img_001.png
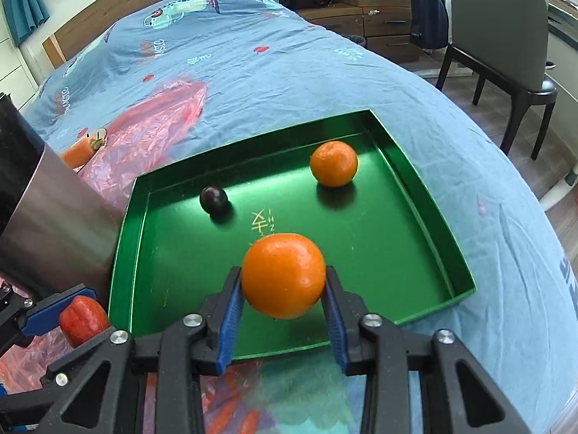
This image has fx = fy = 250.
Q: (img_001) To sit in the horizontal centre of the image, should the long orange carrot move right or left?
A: right
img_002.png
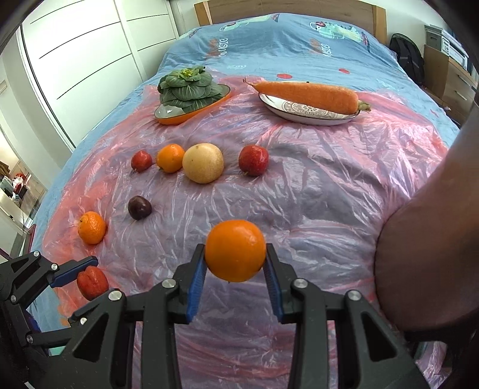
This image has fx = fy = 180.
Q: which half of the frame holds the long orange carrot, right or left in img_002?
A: right
